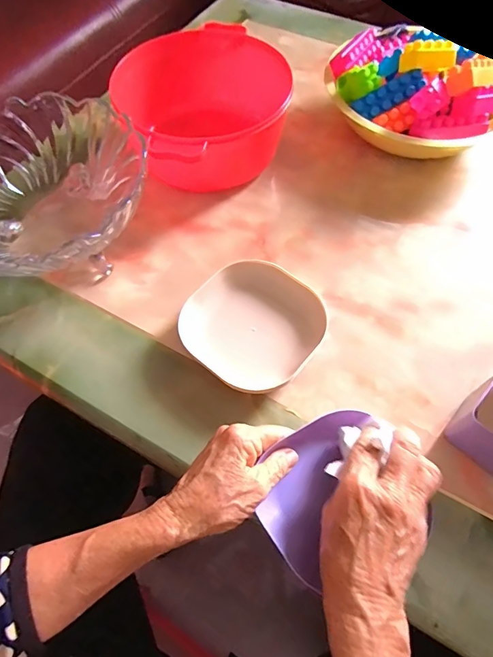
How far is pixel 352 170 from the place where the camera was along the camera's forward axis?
0.52 meters

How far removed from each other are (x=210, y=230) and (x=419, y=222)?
0.25 meters

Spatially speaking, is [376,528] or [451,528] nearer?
[376,528]

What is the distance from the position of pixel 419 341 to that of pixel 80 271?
0.38 meters

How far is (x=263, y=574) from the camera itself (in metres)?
0.75

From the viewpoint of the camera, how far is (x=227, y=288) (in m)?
0.41

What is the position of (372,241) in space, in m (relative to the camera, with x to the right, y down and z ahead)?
(0.149, -0.103, 0.475)

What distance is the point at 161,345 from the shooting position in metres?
0.41

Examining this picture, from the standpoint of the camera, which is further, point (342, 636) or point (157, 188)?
point (157, 188)

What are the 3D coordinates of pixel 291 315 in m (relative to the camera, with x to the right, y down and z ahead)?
(0.045, -0.013, 0.399)

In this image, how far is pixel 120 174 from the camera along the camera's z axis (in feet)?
1.51

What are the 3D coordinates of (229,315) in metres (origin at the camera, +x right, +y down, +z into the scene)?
(-0.017, -0.013, 0.406)

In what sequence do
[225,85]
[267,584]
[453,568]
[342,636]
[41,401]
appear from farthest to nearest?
[267,584] → [225,85] → [41,401] → [453,568] → [342,636]

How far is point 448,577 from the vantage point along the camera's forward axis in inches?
12.61

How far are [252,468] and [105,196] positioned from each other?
0.34 meters

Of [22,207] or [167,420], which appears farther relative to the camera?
[22,207]

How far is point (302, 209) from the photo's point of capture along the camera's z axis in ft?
1.64

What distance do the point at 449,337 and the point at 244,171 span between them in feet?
1.00

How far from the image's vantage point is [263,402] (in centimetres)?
38.7

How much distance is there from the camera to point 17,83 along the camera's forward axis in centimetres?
86.9

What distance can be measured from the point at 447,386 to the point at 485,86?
1.152 feet

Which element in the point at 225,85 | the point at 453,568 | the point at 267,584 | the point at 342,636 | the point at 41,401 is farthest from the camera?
the point at 267,584

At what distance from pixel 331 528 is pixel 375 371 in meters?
0.17
